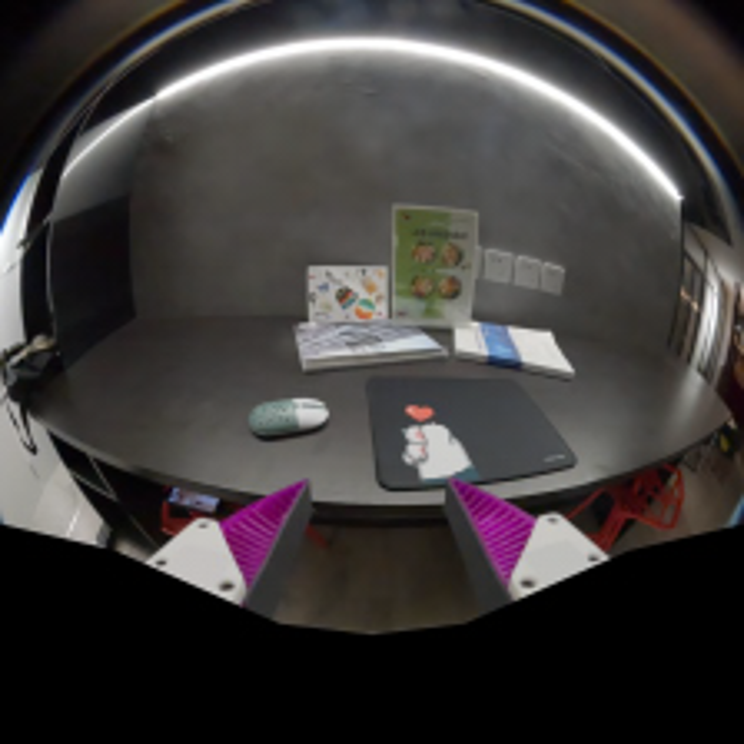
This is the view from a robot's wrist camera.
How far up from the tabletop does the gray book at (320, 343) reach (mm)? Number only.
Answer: 26
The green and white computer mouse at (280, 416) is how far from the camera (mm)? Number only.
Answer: 357
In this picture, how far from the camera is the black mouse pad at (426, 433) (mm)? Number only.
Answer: 382
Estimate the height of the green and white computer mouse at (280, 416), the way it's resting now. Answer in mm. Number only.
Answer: 31
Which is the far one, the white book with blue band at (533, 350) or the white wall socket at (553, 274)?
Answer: white wall socket
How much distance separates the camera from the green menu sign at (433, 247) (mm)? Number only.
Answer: 653
